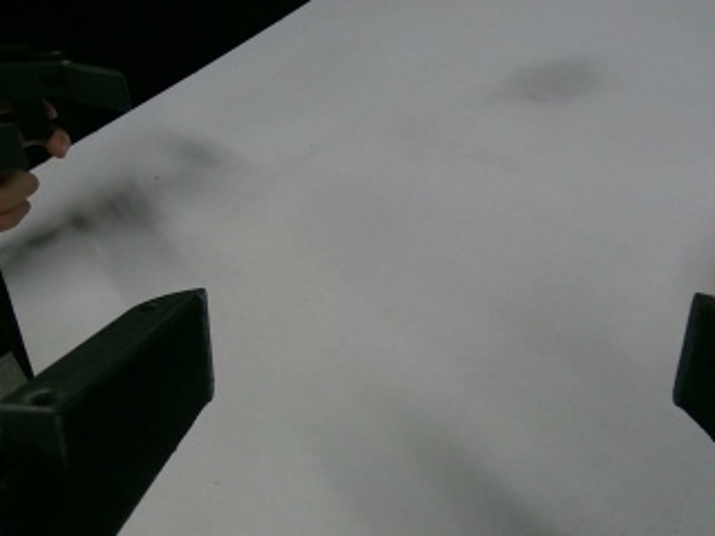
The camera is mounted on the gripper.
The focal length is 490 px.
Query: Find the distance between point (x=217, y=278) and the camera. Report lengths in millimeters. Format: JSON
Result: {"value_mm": 292}
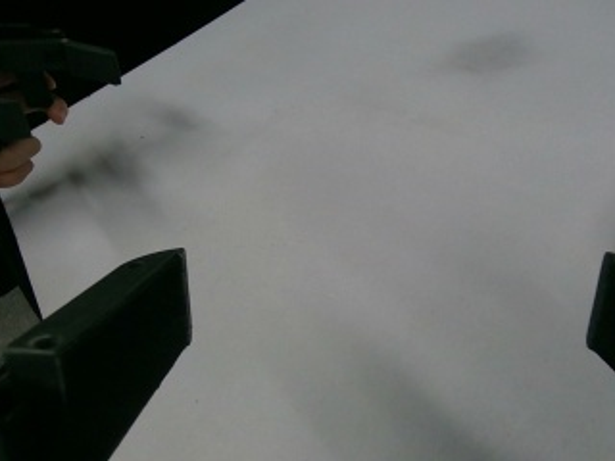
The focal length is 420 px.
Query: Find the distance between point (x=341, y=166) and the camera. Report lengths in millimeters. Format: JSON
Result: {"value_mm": 275}
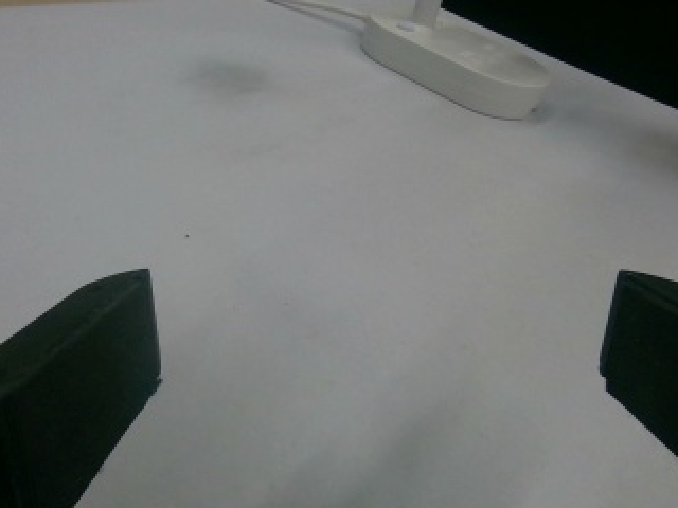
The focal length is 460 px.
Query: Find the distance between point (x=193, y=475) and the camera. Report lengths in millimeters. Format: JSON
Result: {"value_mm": 136}
